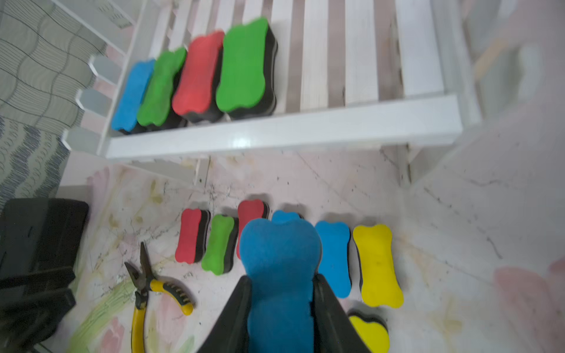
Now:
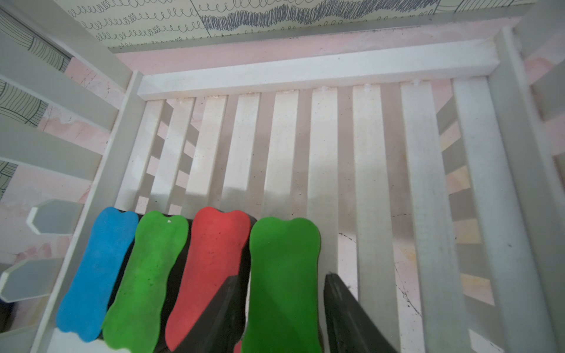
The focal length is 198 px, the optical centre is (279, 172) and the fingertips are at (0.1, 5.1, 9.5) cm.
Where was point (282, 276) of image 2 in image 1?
[242, 50]
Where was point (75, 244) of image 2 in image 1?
[119, 89]
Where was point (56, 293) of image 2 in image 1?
[110, 116]
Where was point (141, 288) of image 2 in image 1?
[158, 90]
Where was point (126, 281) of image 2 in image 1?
[149, 90]
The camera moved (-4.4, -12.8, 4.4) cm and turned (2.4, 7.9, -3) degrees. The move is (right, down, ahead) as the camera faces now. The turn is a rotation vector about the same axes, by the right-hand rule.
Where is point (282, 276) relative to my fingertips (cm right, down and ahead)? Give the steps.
Match in image 1: (242, 50)
Lens distortion: small, but non-square pixels can throw off triangulation
Depth ≈ 10.0 cm
Right of the camera ≈ 0.2 cm
Down from the camera ≈ 4.9 cm
Offset = (right, down, depth) - fingertips = (0.2, 4.9, 10.0) - (0.1, 5.1, 9.5) = (0.1, -0.2, 0.5) cm
Between the fingers? maybe
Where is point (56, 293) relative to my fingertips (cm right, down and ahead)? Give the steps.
Match in image 1: (110, 116)
Lens distortion: small
Without the rotation = (110, 116) rotated by (-2.4, -7.9, 3) degrees = (63, 107)
Disparity in y = 107 - 293 = -186 px
Pixels from centre = 107 - 172 = -65 px
Depth = (focal length × move down - pixels from centre × move ahead) / disparity = (198 × (-12.8) - (-65) × 4.4) / (-186) = (-2534.4 - (-286)) / (-186) = -2248.4 / (-186) = 12.1 cm
Right of the camera ≈ -13.7 cm
Down from the camera ≈ 7.0 cm
Offset = (right, down, depth) - fingertips = (-13.7, 7.0, 12.1) - (0.1, 5.1, 9.5) = (-13.8, 1.9, 2.6) cm
Between the fingers? no
